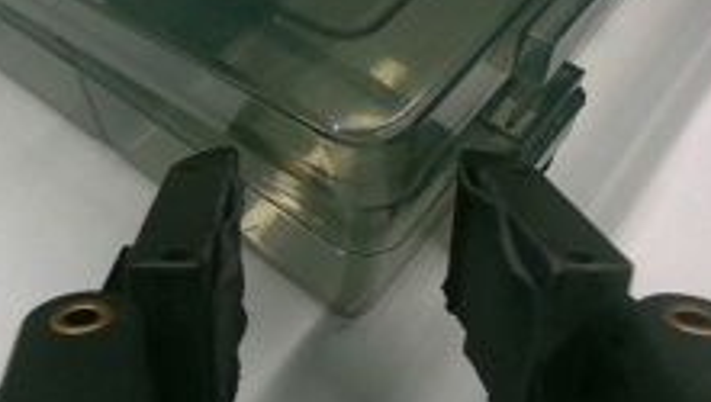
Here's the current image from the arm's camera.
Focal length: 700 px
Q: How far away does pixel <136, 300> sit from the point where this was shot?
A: Measured from the camera, pixel <136, 300> is 71 mm away.
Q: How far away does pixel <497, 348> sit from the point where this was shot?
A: Measured from the camera, pixel <497, 348> is 86 mm away.
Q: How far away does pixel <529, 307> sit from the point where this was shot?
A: Measured from the camera, pixel <529, 307> is 78 mm away.
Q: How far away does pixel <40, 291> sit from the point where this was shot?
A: Measured from the camera, pixel <40, 291> is 128 mm away.
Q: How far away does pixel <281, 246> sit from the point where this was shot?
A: Measured from the camera, pixel <281, 246> is 123 mm away.
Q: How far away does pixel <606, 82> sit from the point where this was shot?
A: Measured from the camera, pixel <606, 82> is 164 mm away.
